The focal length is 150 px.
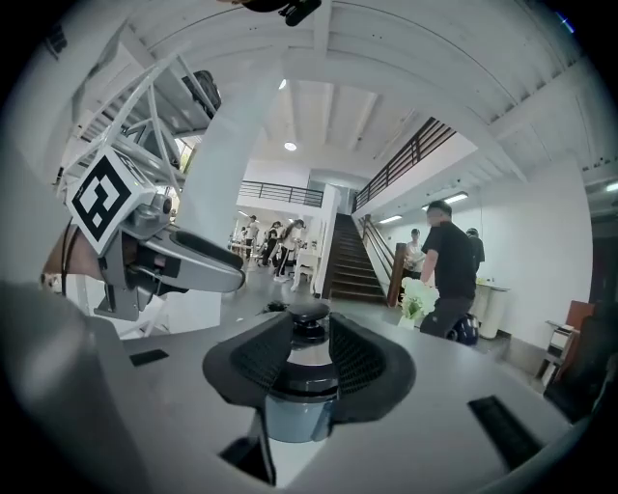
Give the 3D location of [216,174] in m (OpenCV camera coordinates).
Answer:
(-0.500, -0.355, 0.658)

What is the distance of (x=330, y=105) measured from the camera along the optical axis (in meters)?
4.238

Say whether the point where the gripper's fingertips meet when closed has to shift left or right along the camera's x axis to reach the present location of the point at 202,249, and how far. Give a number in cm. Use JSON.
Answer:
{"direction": "left", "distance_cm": 14.1}

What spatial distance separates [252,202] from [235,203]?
6159 mm

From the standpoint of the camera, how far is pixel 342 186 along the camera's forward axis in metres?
7.167

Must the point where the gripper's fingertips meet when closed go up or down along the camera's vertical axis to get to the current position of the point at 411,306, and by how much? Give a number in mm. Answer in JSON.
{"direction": "down", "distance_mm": 168}

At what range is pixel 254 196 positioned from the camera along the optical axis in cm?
648.7

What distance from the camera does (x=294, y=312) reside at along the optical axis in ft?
0.860

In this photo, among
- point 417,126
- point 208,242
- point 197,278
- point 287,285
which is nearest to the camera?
point 197,278

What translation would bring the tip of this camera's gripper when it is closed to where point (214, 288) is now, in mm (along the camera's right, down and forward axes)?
(-85, -8, 15)

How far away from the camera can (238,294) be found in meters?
2.122

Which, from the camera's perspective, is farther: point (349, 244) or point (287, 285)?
point (349, 244)

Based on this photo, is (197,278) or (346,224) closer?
(197,278)

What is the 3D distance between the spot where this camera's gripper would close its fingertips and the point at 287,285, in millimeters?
3149

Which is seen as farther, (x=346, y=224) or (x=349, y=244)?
(x=346, y=224)

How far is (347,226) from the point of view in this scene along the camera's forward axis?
5658 mm

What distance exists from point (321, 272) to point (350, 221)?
406.5cm

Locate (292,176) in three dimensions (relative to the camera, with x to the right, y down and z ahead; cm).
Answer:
(-93.2, -319.5, 680.0)

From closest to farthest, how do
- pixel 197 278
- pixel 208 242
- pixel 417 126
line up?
pixel 197 278
pixel 208 242
pixel 417 126

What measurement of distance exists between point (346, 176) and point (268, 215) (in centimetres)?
437.2

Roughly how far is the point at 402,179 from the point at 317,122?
499.7cm

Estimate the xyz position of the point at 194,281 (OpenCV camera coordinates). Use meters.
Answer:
(-0.106, 0.037, 0.110)

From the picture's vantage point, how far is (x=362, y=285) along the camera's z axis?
2945mm

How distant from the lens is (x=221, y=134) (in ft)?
2.105

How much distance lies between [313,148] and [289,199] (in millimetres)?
3029

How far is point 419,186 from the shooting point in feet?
7.548

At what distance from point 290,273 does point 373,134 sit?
6610 millimetres
